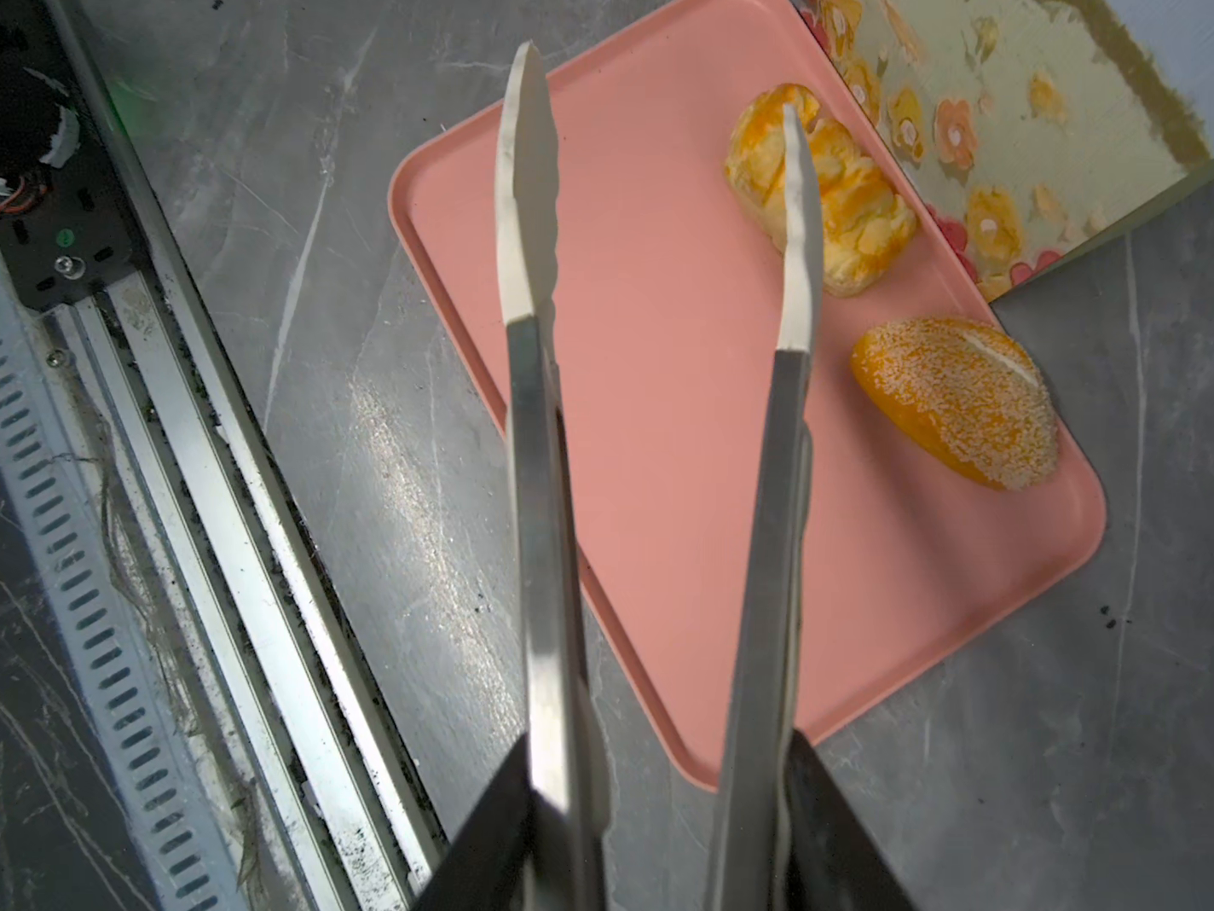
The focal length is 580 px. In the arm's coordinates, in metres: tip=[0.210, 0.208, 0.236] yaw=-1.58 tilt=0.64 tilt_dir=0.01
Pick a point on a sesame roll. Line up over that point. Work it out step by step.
Sesame roll: at (956, 397)
Spot straight below the gripper: (655, 604)
Gap right in the image: about 0.146 m
Gap up in the image: about 0.095 m
Image right, in the arm's axes = (cos(yaw), sin(yaw)) = (cos(-1.58), sin(-1.58)) = (-0.009, -1.000)
Image up, in the arm's axes = (-sin(yaw), cos(yaw)) = (1.000, -0.009)
Move = gap right * image right + gap up * image up = 0.146 * (-0.009, -1.000) + 0.095 * (1.000, -0.009) = (0.094, -0.147) m
Target = tip + move = (0.210, 0.208) + (0.094, -0.147) = (0.304, 0.061) m
Distance to move = sqrt(0.094^2 + (-0.147)^2) = 0.174 m
Lined up before moving (within 0.02 m)? 0.174 >= 0.02, so no
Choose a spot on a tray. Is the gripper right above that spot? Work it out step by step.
Tray: at (642, 467)
Spot straight below the gripper: (655, 604)
Gap right in the image: about -0.007 m
Gap up in the image: about 0.070 m
Image right, in the arm's axes = (cos(yaw), sin(yaw)) = (cos(-1.58), sin(-1.58)) = (-0.009, -1.000)
Image up, in the arm's axes = (-sin(yaw), cos(yaw)) = (1.000, -0.009)
Move = gap right * image right + gap up * image up = -0.007 * (-0.009, -1.000) + 0.070 * (1.000, -0.009) = (0.070, 0.006) m
Target = tip + move = (0.210, 0.208) + (0.070, 0.006) = (0.280, 0.214) m
Distance to move = sqrt(0.070^2 + 0.006^2) = 0.070 m
Lined up (within 0.02 m)? 0.070 >= 0.02, so no
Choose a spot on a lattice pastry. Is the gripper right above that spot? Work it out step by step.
Lattice pastry: at (844, 201)
Spot straight below the gripper: (655, 604)
Gap right in the image: about 0.098 m
Gap up in the image: about 0.194 m
Image right, in the arm's axes = (cos(yaw), sin(yaw)) = (cos(-1.58), sin(-1.58)) = (-0.009, -1.000)
Image up, in the arm's axes = (-sin(yaw), cos(yaw)) = (1.000, -0.009)
Move = gap right * image right + gap up * image up = 0.098 * (-0.009, -1.000) + 0.194 * (1.000, -0.009) = (0.193, -0.100) m
Target = tip + move = (0.210, 0.208) + (0.193, -0.100) = (0.403, 0.108) m
Distance to move = sqrt(0.193^2 + (-0.100)^2) = 0.217 m
Lined up (within 0.02 m)? 0.217 >= 0.02, so no
